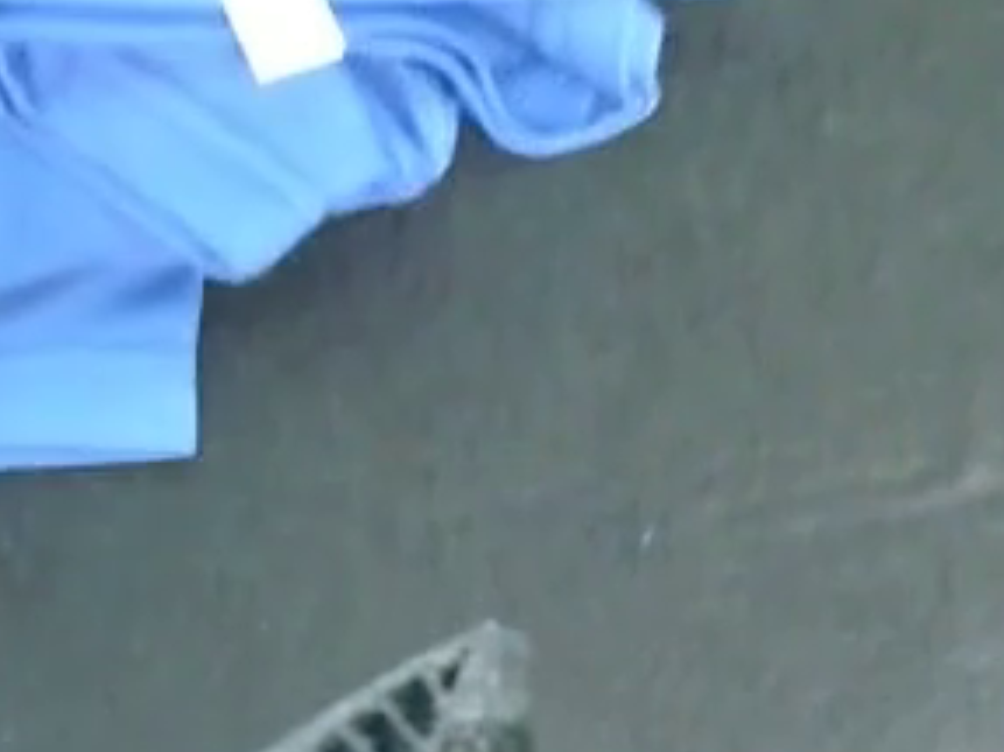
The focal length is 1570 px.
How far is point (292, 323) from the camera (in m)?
0.270
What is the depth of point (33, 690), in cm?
26.6
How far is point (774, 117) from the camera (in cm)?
27.4
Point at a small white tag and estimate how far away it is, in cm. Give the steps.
Position in the image: (281, 15)
Edge pixels: (240, 40), (326, 0)
Size in pixels = √((326 - 240)² + (40 - 0)²) = 95 px
True size ≈ 1.4 cm
Depth = focal length · true size / size in pixels = 1570 · 1.4 / 95 = 23.1 cm
